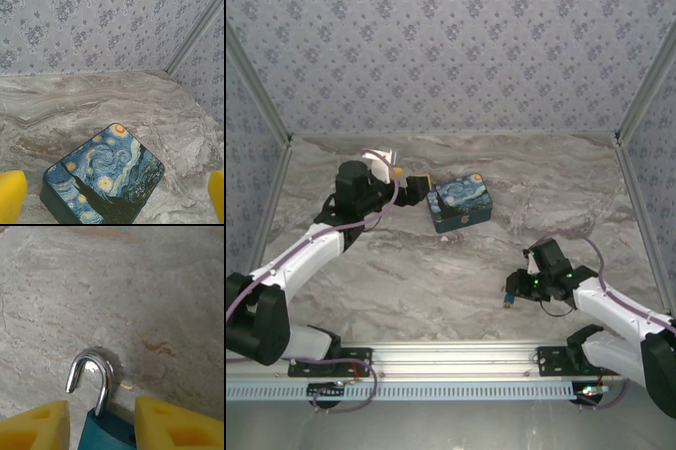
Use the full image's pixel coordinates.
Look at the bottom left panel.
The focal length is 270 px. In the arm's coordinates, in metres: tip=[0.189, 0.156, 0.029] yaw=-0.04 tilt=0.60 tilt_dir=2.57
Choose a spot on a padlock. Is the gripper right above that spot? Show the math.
Padlock: at (106, 448)
Where the gripper would land: (124, 391)
Offset right in the picture ≈ -0.003 m
Offset up in the picture ≈ -0.019 m
Picture right, in the arm's axes = (cos(yaw), sin(yaw)) = (cos(-0.04), sin(-0.04)) = (0.999, -0.040)
Picture up, in the arm's axes = (-sin(yaw), cos(yaw)) = (0.040, 0.999)
Move = offset right * picture right + offset up * picture up = -0.003 * (0.999, -0.040) + (-0.019) * (0.040, 0.999) = (-0.004, -0.019) m
New position = tip + move = (0.189, 0.156) + (-0.004, -0.019) = (0.185, 0.137) m
Distance to move = sqrt((-0.004)^2 + (-0.019)^2) = 0.019 m
Lined up (within 0.02 m)? 0.019 < 0.02, so yes
